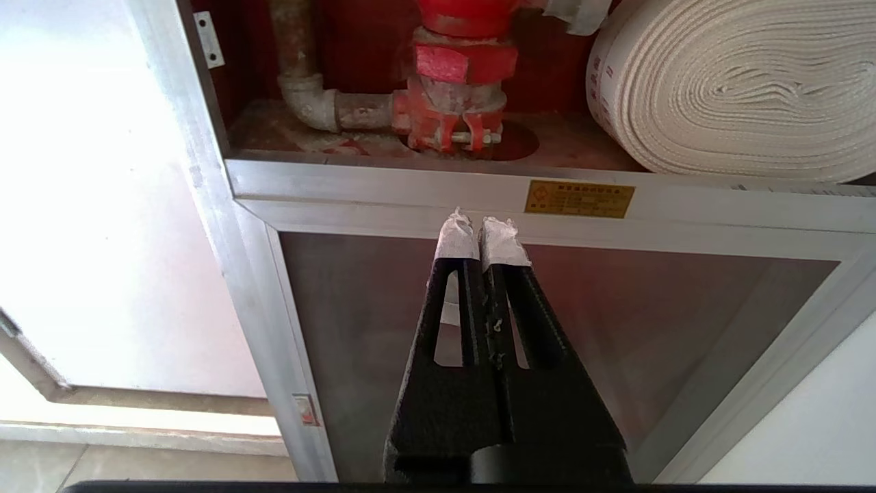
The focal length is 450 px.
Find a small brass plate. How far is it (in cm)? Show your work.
Location: (580, 198)
Edge pixels: (528, 195), (630, 202)
Size in pixels = sqrt((630 - 528)**2 + (202 - 195)**2) = 102 px
Actual size ~ 9.0 cm
Distance from the camera = focal length * actual size / size in pixels = 450 * 9.0 / 102 = 39.7 cm
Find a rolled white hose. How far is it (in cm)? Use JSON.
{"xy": [738, 89], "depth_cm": 36.6}
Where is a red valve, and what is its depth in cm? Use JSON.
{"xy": [465, 102], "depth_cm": 38.9}
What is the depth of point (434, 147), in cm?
41.5
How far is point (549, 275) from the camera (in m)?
0.459
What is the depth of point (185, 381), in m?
1.023
